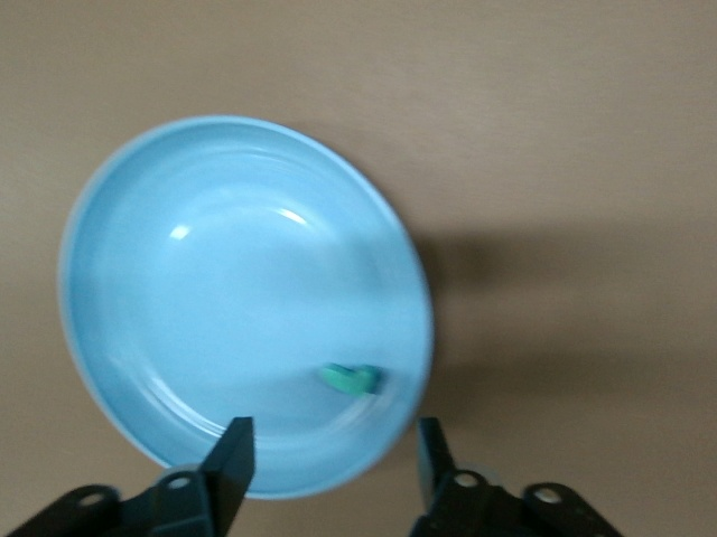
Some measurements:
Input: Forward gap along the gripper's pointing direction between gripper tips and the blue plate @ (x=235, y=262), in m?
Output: It's 0.073 m.
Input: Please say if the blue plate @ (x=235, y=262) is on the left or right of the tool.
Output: The blue plate @ (x=235, y=262)? left.
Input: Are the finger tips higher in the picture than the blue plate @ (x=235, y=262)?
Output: No.
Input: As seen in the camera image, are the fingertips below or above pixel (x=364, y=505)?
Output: The fingertips appear above pixel (x=364, y=505) in the camera image.
